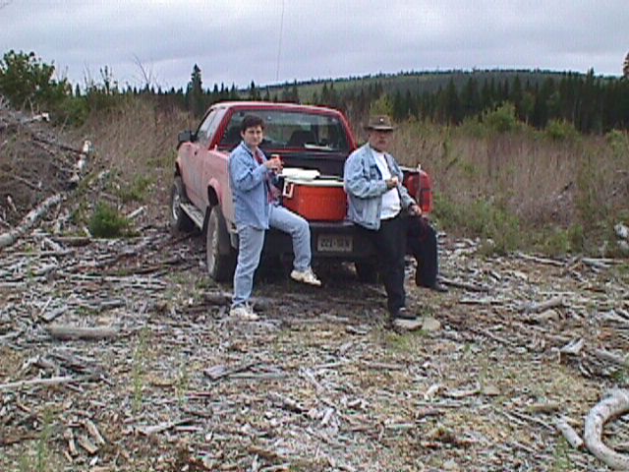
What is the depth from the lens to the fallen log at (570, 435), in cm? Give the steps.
Edge pixels: (557, 418), (581, 448)
True size across the view: about 23.3 cm
Size in the image = sqrt((581 - 557)^2 + (448 - 418)^2) = 38 px
Focal length: about 790 px
Distance = focal length * true size / size in the image = 790 * 23.3 / 38 = 484.4 cm
